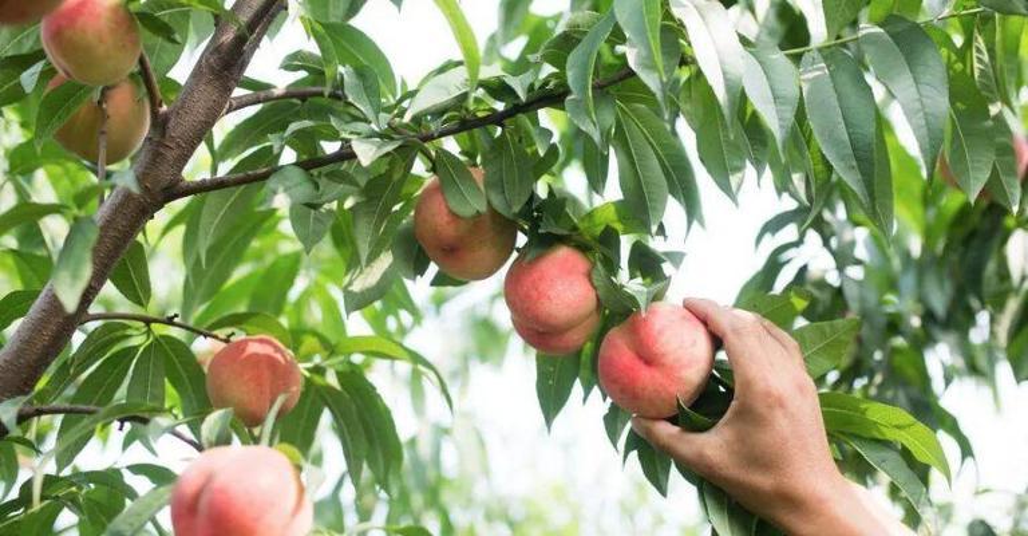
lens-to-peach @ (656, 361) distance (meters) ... 1.4
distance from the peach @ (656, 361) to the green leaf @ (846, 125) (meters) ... 0.2
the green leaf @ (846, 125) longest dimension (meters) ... 0.1
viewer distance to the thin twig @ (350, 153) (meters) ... 1.4
